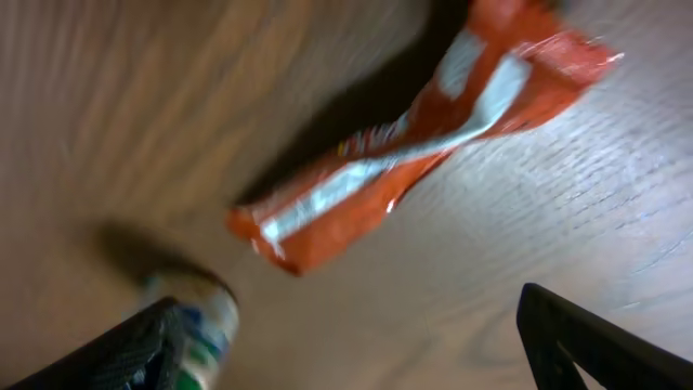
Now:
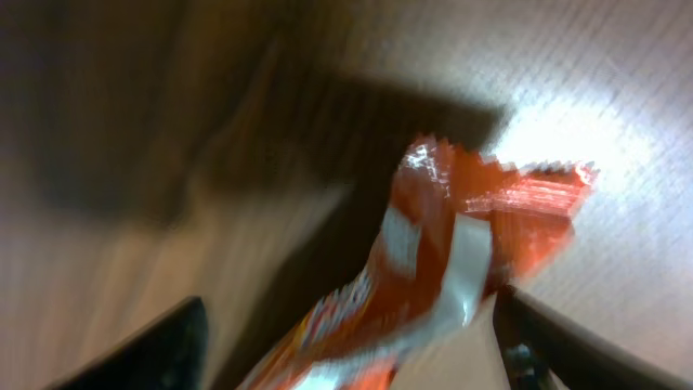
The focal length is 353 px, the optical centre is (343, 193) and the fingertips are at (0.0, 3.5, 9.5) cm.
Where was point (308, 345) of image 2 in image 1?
[345, 155]
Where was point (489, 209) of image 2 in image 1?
[530, 54]
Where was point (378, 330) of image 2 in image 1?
[412, 141]
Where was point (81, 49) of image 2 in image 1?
out of view
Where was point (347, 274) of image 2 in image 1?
[388, 116]
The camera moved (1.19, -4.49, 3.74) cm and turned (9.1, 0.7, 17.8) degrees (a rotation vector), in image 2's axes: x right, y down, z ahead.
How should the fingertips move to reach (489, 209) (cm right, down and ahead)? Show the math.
In image 1: (530, 54)
Lens distortion: small
Corrected for the turn = (530, 54) rotated by (-9.1, -0.7, -17.8) degrees = (474, 70)
Parallax in y = 70 - 209 = -139 px
Pixels from centre = 70 - 193 = -123 px
Depth = (focal length * move down - pixels from centre * move ahead) / parallax = (353 * (-4.49) - (-123) * 3.74) / (-139) = (-1584.97 - (-460.02)) / (-139) = -1124.95 / (-139) = 8.1 cm
Right of the camera = (x - centre x) * depth / focal length = (489 - 343) * 8.1 / 353 = 3.4 cm
Down from the camera = (y - centre y) * depth / focal length = (209 - 193) * 8.1 / 353 = 0.4 cm
Offset = (right, down, depth) - fingertips = (3.4, 0.4, 8.1) - (0.0, 3.5, 9.5) = (3.4, -3.1, -1.4) cm
Between the fingers? no
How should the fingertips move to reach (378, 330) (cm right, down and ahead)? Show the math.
In image 1: (412, 141)
Lens distortion: small
Corrected for the turn = (412, 141) rotated by (-9.1, -0.7, -17.8) degrees = (396, 179)
Parallax in y = 179 - 330 = -151 px
Pixels from centre = 179 - 193 = -14 px
Depth = (focal length * move down - pixels from centre * move ahead) / parallax = (353 * (-4.49) - (-14) * 3.74) / (-151) = (-1584.97 - (-52.36)) / (-151) = -1532.61 / (-151) = 10.1 cm
Right of the camera = (x - centre x) * depth / focal length = (378 - 343) * 10.1 / 353 = 1.0 cm
Down from the camera = (y - centre y) * depth / focal length = (330 - 193) * 10.1 / 353 = 3.9 cm
Offset = (right, down, depth) - fingertips = (1.0, 3.9, 10.1) - (0.0, 3.5, 9.5) = (1.0, 0.4, 0.6) cm
Between the fingers? yes
